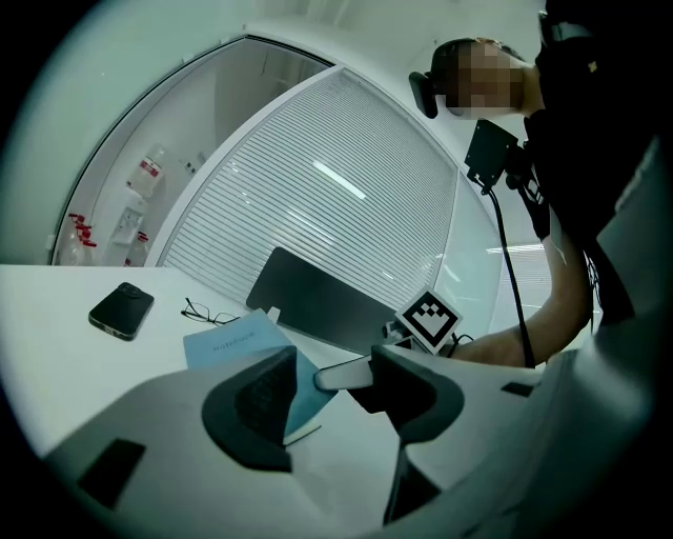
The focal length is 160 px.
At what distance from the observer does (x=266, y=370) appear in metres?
0.053

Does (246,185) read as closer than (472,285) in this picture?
Yes

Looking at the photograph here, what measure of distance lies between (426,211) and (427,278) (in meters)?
0.410

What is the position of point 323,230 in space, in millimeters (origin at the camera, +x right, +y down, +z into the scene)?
(-45, -154, 640)

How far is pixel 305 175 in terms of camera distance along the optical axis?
2.017ft

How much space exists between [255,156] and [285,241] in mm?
394

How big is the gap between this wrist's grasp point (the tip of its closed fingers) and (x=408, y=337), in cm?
8.6

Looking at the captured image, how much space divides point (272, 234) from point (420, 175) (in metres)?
0.955

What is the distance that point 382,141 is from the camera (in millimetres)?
764

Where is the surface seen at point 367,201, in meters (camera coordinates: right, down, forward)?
(0.158, -0.314, 0.715)

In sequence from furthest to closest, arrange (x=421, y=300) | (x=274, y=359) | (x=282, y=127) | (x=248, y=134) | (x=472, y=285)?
(x=472, y=285), (x=282, y=127), (x=248, y=134), (x=421, y=300), (x=274, y=359)

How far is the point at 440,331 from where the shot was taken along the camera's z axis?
0.150 meters

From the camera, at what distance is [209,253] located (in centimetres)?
48.8

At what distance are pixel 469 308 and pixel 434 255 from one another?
67.9 cm

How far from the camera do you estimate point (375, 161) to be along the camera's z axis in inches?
29.16

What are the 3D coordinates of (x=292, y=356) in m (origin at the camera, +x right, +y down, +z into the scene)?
(-0.023, 0.049, 0.079)

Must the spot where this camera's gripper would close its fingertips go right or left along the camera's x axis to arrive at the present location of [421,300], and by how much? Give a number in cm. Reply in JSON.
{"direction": "right", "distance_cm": 9.6}

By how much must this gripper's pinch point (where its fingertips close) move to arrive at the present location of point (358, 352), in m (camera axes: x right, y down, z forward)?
(0.094, 0.310, 0.518)

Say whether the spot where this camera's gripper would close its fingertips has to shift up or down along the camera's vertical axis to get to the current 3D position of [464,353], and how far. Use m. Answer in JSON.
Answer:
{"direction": "down", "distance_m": 0.041}

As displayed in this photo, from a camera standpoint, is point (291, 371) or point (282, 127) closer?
point (291, 371)

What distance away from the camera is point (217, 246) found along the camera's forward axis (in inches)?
19.62

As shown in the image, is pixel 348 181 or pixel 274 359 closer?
pixel 274 359

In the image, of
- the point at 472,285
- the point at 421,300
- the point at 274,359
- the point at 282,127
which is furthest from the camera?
the point at 472,285

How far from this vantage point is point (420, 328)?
155 mm

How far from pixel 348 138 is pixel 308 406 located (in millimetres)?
998

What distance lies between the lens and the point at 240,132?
0.484 meters
